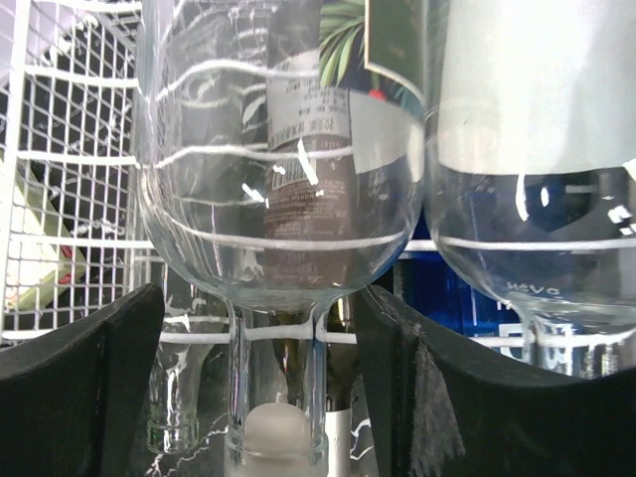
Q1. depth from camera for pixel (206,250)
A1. 11.9 centimetres

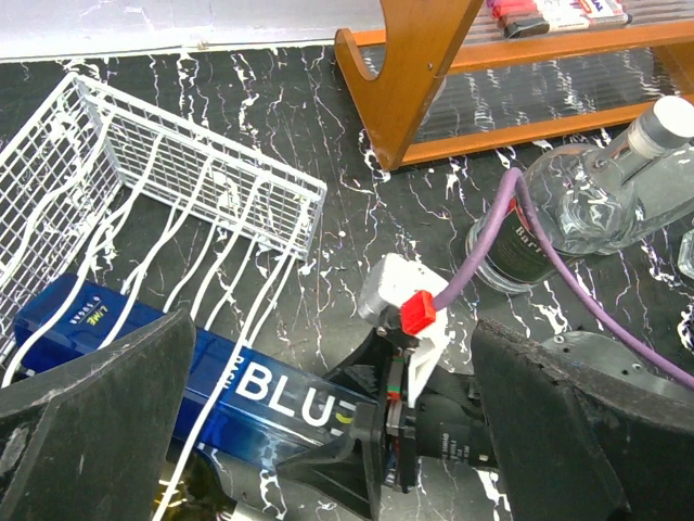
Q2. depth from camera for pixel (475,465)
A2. 28.8 centimetres

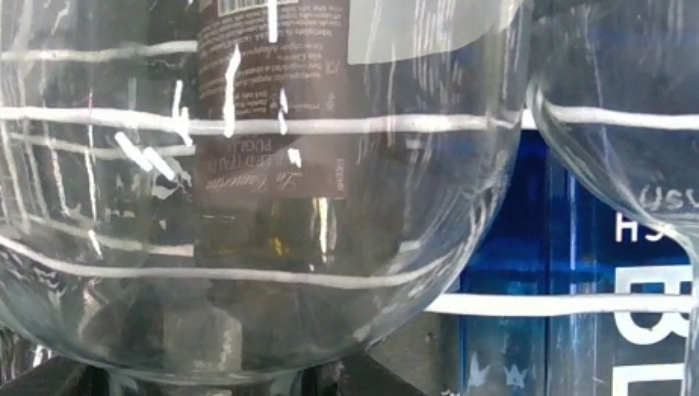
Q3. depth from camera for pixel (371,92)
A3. 9.0 centimetres

